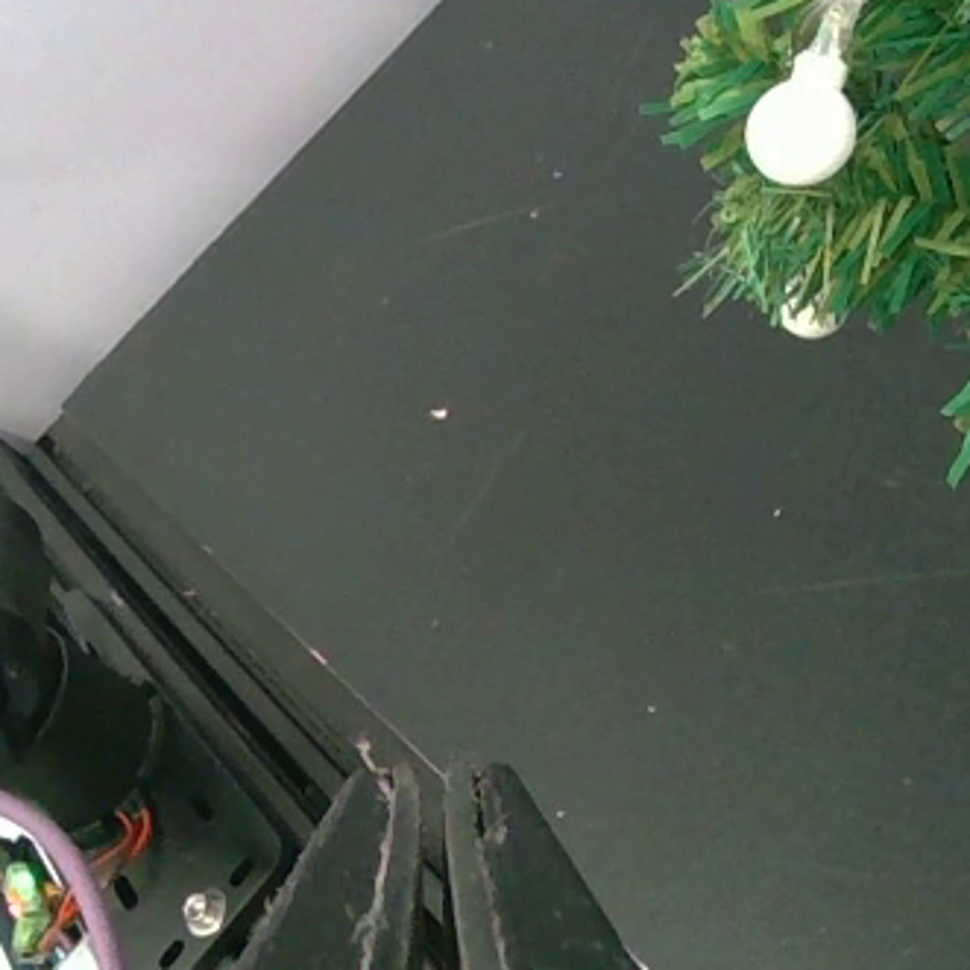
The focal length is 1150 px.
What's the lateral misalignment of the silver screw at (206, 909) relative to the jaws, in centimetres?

Probably 7.2 centimetres to the left.

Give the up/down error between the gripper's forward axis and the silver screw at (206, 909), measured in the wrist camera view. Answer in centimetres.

The silver screw at (206, 909) is 24.5 centimetres down.

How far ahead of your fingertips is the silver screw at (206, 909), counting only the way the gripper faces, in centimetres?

Roughly 20.5 centimetres.

